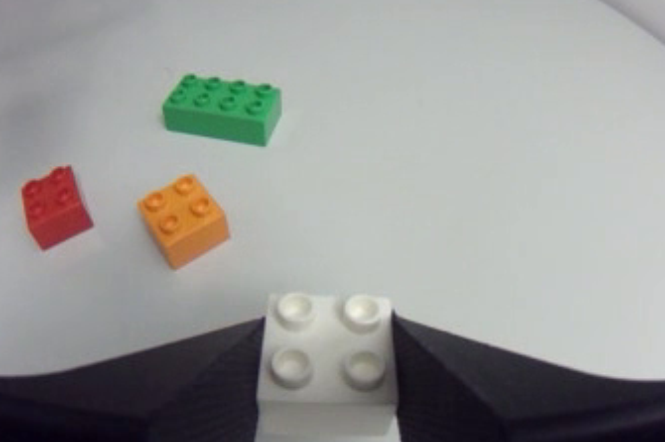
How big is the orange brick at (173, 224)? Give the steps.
True size ~ 3.1 cm
Edge pixels: (152, 237), (213, 202)
Size in the image = sqrt((213 - 152)**2 + (237 - 202)**2) = 70 px
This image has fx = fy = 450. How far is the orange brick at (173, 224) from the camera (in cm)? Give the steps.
Distance = focal length * true size / size in the image = 450 * 3.1 / 70 = 19.9 cm
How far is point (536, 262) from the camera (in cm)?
21.2
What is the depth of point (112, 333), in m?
0.174
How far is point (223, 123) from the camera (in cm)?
24.4
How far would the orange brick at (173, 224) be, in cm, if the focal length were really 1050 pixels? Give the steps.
Distance = focal length * true size / size in the image = 1050 * 3.1 / 70 = 46.5 cm
